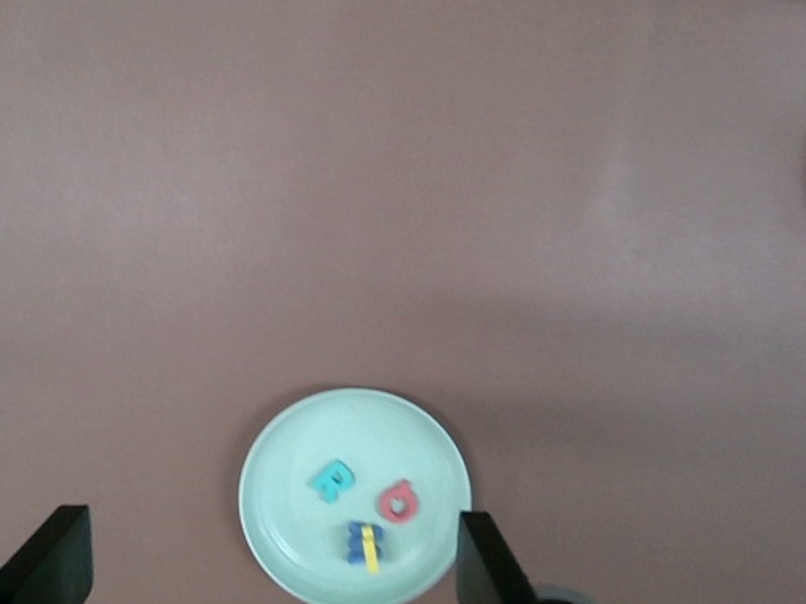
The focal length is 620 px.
- the pale mint green round plate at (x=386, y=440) L/R of the gripper: Right
- gripper advance needed to reach the pale mint green round plate: 381 mm
